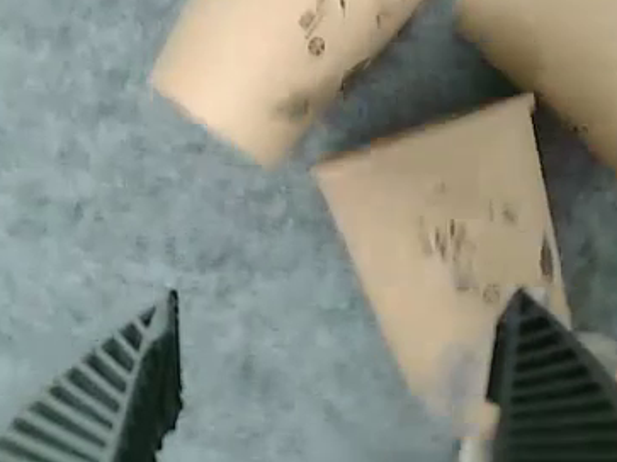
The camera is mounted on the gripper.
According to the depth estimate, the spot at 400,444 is 274 mm from the camera.
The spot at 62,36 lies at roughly 266 mm from the camera.
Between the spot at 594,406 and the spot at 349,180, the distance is 126 mm.
